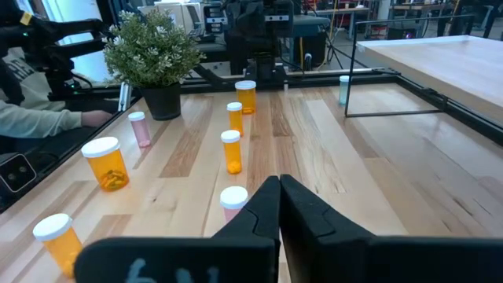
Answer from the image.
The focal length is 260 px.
> From the wrist camera's view, which side of the pink bottle at x=137, y=116 faces toward the gripper: right or left?
Right.
> Suppose the white cap at x=55, y=225 and the pink bottle at x=137, y=116 traded spots. Would the white cap at x=55, y=225 then be farther from the camera than the pink bottle at x=137, y=116?
Yes.
> Would packing the white cap at x=55, y=225 away shrink the tally of items left of the gripper in the camera's view?
Yes.
> If the camera had to face the white cap at x=55, y=225 squarely, which way would it rotate, left or right?
Left.
> Hand placement for shoving the pink bottle at x=137, y=116 toward the gripper: right or left side of it, from the camera's view?
Left.
